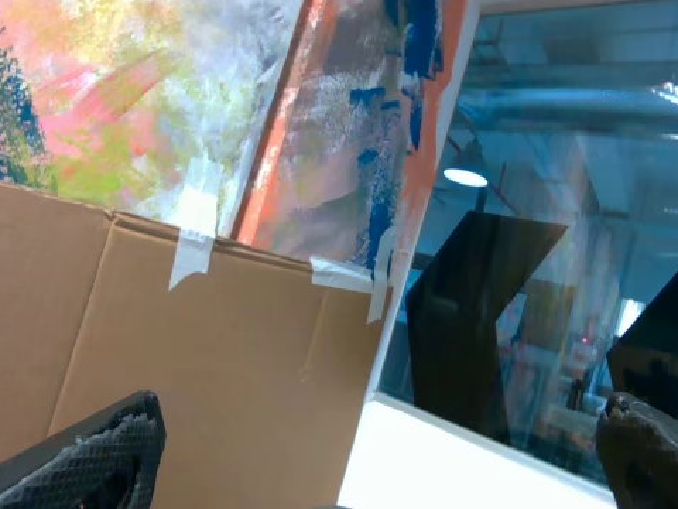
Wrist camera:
Between the spot at pixel <660, 176> and the spot at pixel <30, 92>, which is further from where the shot was taken? Answer in a sentence.
Answer: Seen from the camera, of the spot at pixel <30, 92> and the spot at pixel <660, 176> the further one is the spot at pixel <660, 176>.
Where along the depth axis is the spot at pixel <411, 368>, counting from the camera? A rough figure will do. Answer in a sentence.
Answer: The range from the camera to the spot at pixel <411, 368> is 944 millimeters.
For this image, determine the depth of the spot at pixel <637, 44>. A rough figure will do. Answer in a sentence.
Answer: The spot at pixel <637, 44> appears at a camera distance of 777 millimeters.
Find the distance between the spot at pixel <497, 168> and the camera. A rough figure will do. Answer in a sentence.
Answer: The spot at pixel <497, 168> is at a depth of 895 millimeters.
What depth does the camera see the spot at pixel <195, 136> at? A rough figure will do. Answer in a sentence.
Answer: The scene depth at the spot at pixel <195, 136> is 559 millimeters.
Distance of the spot at pixel <147, 235> from the lens? A rough figure will do. Answer in a sentence.
Answer: As far as I can tell, the spot at pixel <147, 235> is 530 millimeters from the camera.
How far does the spot at pixel <497, 168> sit from the spot at pixel <195, 136>? A rough figure will do. Answer in a sentence.
Answer: Measured point to point, the spot at pixel <195, 136> and the spot at pixel <497, 168> are 593 millimeters apart.
